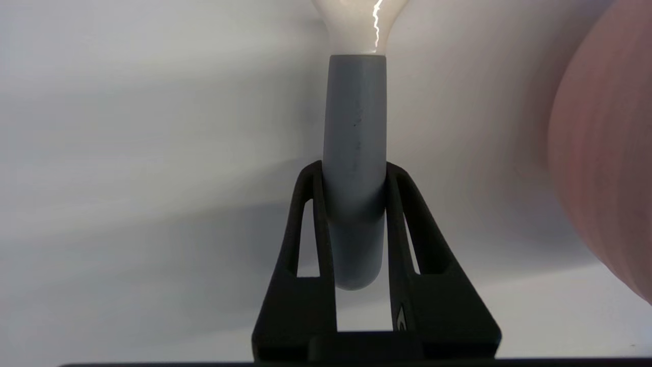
the grey handle measured width (m) = 0.022
the grey handle long side (m) = 0.084
the grey handle distance from viewpoint (m) = 0.105
